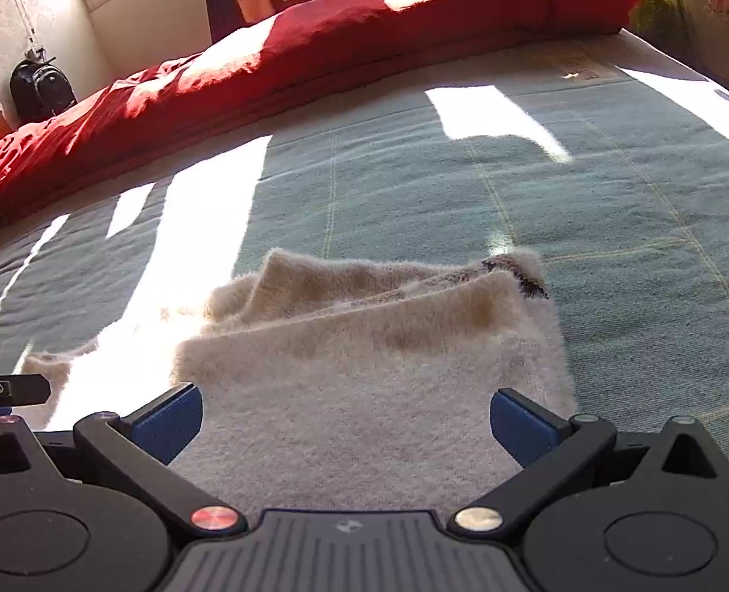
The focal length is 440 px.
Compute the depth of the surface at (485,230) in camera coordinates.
approx. 14.3 inches
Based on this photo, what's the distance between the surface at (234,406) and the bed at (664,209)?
approx. 14.9 inches
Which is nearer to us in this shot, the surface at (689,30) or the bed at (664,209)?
the bed at (664,209)
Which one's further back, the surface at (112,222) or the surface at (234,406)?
the surface at (112,222)
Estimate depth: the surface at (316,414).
approx. 9.8 inches
